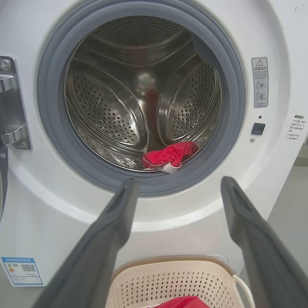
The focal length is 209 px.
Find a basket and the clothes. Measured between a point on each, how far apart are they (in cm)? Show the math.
Basket: at (169, 260), depth ≈ 50.1 cm
Clothes: at (169, 155), depth ≈ 46.0 cm
Offset across the image ≈ 25.2 cm
Depth offset = 50.1 − 46.0 = 4.1 cm
Straight-line distance = √(offset across the image² + depth offset²) = √(25.2² + 4.1²) = 25.5 cm
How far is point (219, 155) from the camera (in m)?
0.41
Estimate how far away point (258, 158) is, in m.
0.42
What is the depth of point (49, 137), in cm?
34.3
